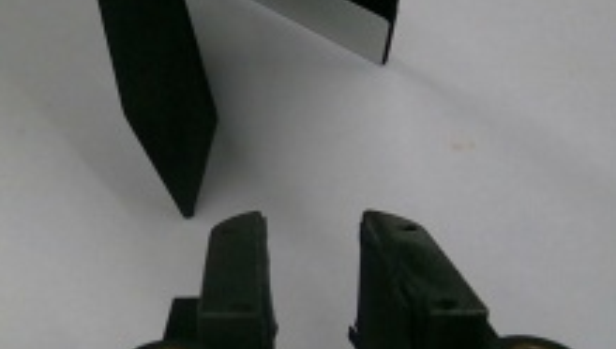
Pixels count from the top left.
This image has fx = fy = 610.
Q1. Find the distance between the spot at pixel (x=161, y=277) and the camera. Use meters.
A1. It's about 0.177 meters away.

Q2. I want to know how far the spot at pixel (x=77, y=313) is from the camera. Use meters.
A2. 0.168 meters.

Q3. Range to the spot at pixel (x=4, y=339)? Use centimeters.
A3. The depth is 16.2 centimeters.

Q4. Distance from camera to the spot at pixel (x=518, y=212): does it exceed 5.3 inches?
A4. Yep

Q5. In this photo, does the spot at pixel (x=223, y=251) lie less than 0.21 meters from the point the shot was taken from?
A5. Yep

